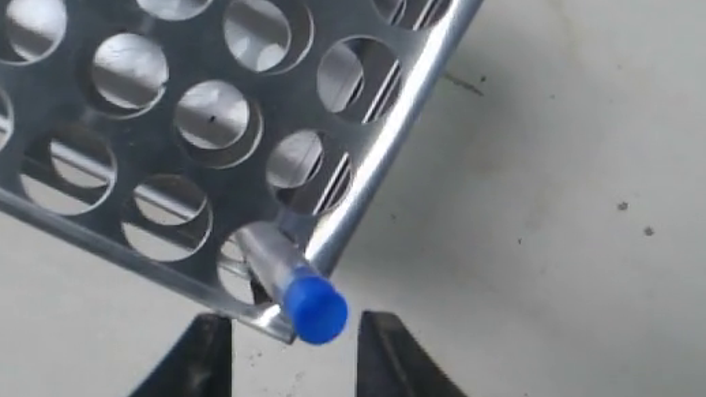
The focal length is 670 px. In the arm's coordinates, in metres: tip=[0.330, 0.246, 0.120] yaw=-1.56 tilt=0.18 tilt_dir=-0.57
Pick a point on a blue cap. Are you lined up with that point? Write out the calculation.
Blue cap: at (316, 309)
Going straight down, the gripper lands at: (288, 323)
Gap right in the picture ≈ 0.006 m
Gap up in the picture ≈ 0.003 m
Picture right, in the arm's axes = (cos(yaw), sin(yaw)) = (cos(-1.56), sin(-1.56)) = (0.011, -1.000)
Picture up, in the arm's axes = (-sin(yaw), cos(yaw)) = (1.000, 0.011)
Move = gap right * picture right + gap up * picture up = 0.006 * (0.011, -1.000) + 0.003 * (1.000, 0.011) = (0.003, -0.006) m
Target = tip + move = (0.330, 0.246) + (0.003, -0.006) = (0.333, 0.240) m
Distance to move = sqrt(0.003^2 + (-0.006)^2) = 0.007 m
Lined up (within 0.02 m)? 0.007 < 0.02, so yes
